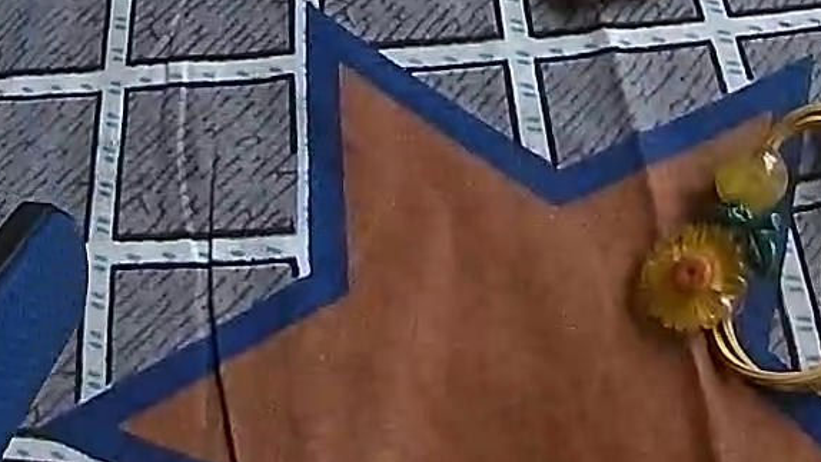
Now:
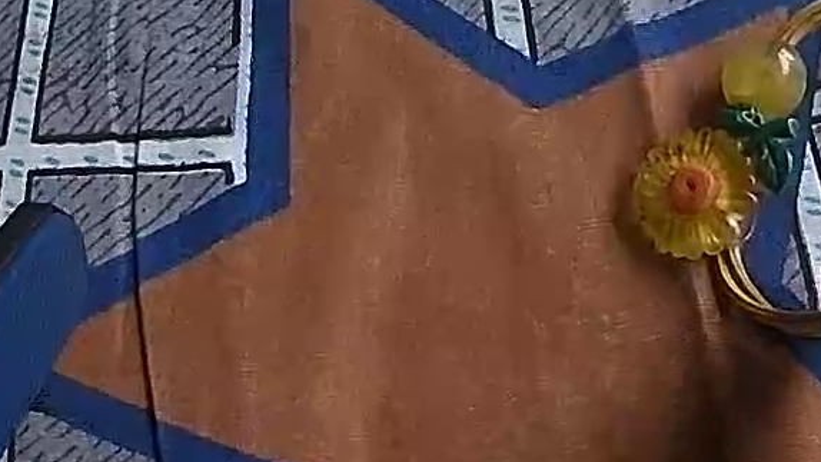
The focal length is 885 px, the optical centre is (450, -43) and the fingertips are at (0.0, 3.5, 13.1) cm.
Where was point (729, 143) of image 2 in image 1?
[721, 235]
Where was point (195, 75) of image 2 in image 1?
[259, 180]
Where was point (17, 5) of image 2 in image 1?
[89, 114]
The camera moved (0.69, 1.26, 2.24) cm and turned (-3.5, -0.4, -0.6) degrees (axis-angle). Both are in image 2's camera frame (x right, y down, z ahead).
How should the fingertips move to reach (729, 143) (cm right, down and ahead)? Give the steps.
Match in image 1: (721, 235)
Lens distortion: too large to triangulate
Estimated depth ~ 12.2 cm
Right of the camera ~ 4.0 cm
Down from the camera ~ 2.7 cm
From the fingertips = (right, down, depth) - fingertips = (4.0, 2.7, 12.2) - (0.0, 3.5, 13.1) = (4.0, -0.8, -0.9) cm
Between the fingers? maybe
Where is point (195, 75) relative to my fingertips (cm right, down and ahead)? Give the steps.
Match in image 1: (259, 180)
Lens distortion: small
With the camera's turn undone = (259, 180) rotated by (3.5, 0.4, 0.6) degrees = (266, 121)
Parallax in x = 266 - 195 = 71 px
Pixels from centre = 266 - 450 = -184 px
Depth = (focal length * move right - pixels from centre * move ahead) / parallax = (885 * 0.69 - (-184) * 2.24) / 71 = (610.65 - (-412.16)) / 71 = 1022.81 / 71 = 14.4 cm
Right of the camera ~ -4.3 cm
Down from the camera ~ 2.0 cm
From the fingertips = (right, down, depth) - fingertips = (-4.3, 2.0, 14.4) - (0.0, 3.5, 13.1) = (-4.3, -1.5, 1.3) cm
Between the fingers? no
